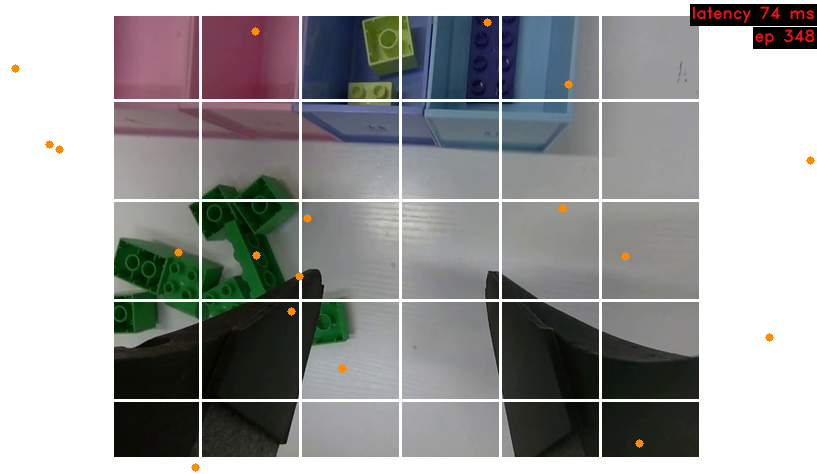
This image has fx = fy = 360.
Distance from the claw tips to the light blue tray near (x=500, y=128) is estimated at 10.8 centimetres.
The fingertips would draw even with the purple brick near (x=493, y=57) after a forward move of 16.4 centimetres.
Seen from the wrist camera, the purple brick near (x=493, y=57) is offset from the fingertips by 5.7 centimetres to the right.
